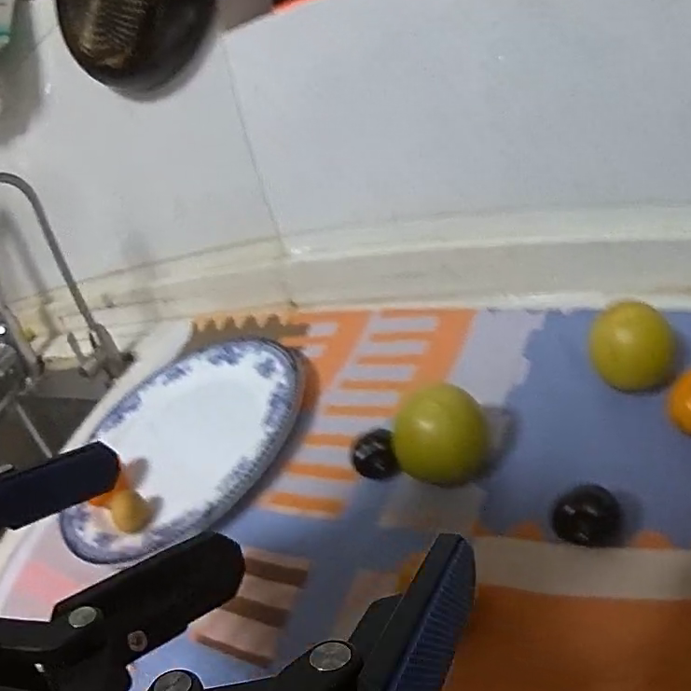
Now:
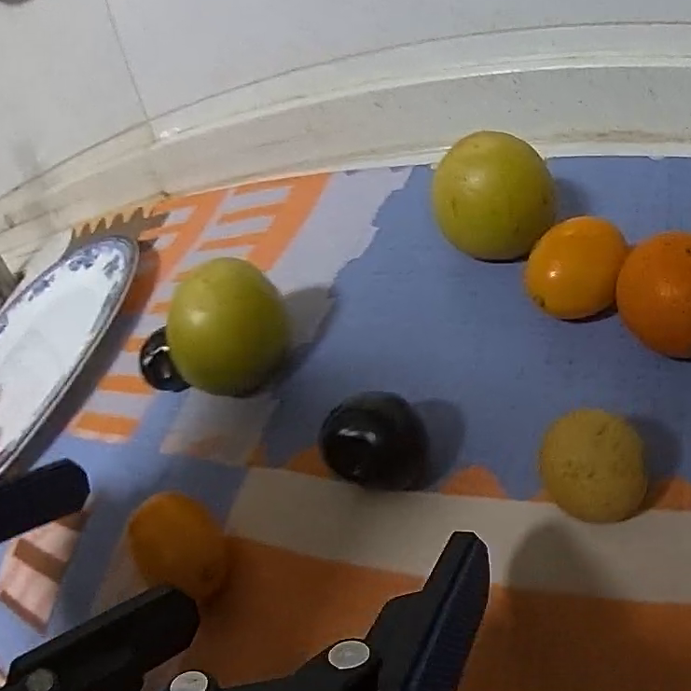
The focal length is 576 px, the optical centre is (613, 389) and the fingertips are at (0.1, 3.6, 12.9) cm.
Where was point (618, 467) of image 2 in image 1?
out of view
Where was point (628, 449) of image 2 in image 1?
out of view
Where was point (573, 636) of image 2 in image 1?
out of view
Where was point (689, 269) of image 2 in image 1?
out of view
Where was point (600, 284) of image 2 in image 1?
out of view
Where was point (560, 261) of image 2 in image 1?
out of view
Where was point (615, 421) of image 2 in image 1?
out of view
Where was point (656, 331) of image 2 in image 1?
out of view
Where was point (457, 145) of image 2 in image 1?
[608, 310]
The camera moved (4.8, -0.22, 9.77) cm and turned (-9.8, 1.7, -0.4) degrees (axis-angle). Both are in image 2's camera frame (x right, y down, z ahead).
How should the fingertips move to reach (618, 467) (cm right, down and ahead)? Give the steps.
Same point in image 1: out of view, so can't triangulate
Estimated depth: about 13.4 cm
Right of the camera = (x - centre x) * depth / focal length = (618 - 613) * 13.4 / 576 = 0.1 cm
Down from the camera = (y - centre y) * depth / focal length = (467 - 389) * 13.4 / 576 = 1.8 cm
Offset = (right, down, depth) - fingertips = (0.1, 1.8, 13.4) - (0.1, 3.6, 12.9) = (0.0, -1.8, 0.5) cm
If I closed now, would that point be between the fingertips? maybe
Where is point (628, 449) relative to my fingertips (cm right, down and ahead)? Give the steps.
Same point in image 1: out of view, so can't triangulate
Estimated depth: about 13.6 cm
Right of the camera = (x - centre x) * depth / focal length = (628 - 613) * 13.6 / 576 = 0.4 cm
Down from the camera = (y - centre y) * depth / focal length = (449 - 389) * 13.6 / 576 = 1.4 cm
Offset = (right, down, depth) - fingertips = (0.4, 1.4, 13.6) - (0.1, 3.6, 12.9) = (0.3, -2.2, 0.7) cm
If I closed now, would that point be between the fingertips? no
